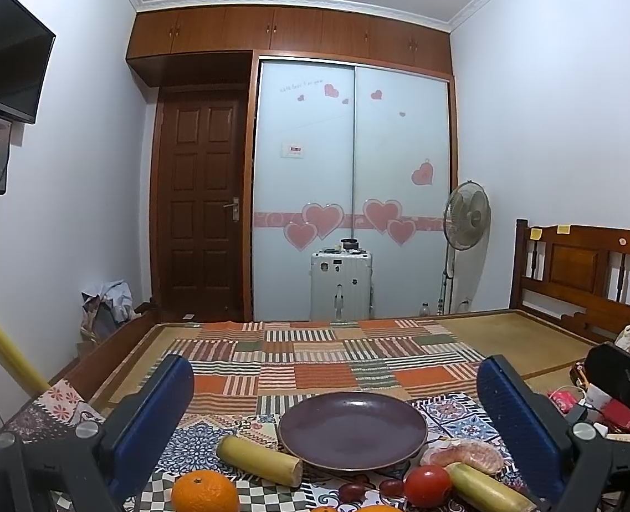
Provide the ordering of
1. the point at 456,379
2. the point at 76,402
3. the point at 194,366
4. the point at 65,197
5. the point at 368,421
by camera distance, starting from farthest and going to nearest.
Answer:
the point at 65,197
the point at 194,366
the point at 456,379
the point at 76,402
the point at 368,421

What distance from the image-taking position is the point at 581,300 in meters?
1.21

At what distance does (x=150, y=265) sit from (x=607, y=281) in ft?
10.68

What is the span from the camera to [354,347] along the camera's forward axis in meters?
1.25

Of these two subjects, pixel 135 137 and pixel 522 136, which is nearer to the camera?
pixel 522 136

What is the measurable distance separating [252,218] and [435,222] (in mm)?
1339

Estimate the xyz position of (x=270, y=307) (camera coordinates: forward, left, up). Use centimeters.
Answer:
(238.7, 31.5, -36.3)

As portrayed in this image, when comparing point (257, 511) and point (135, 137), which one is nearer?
point (257, 511)

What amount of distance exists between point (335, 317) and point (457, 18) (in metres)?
2.52

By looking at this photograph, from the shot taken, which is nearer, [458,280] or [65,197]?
[65,197]

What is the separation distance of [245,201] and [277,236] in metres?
0.33

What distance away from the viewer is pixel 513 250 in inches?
70.68

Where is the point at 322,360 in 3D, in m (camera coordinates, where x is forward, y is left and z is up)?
(1.130, -0.024, -0.358)

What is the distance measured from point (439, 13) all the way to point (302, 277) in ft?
7.87

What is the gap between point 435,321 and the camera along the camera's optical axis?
1578mm

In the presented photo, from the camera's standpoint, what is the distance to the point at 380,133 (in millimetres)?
2348

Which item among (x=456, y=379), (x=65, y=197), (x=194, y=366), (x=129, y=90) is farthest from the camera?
(x=129, y=90)

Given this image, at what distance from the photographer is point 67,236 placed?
155.1 cm

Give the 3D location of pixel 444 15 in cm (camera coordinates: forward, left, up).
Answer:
(214.0, -102.7, 199.1)

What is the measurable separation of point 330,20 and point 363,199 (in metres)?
1.45

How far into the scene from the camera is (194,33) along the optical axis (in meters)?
2.04

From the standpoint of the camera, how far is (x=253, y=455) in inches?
13.29

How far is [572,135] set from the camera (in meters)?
1.25
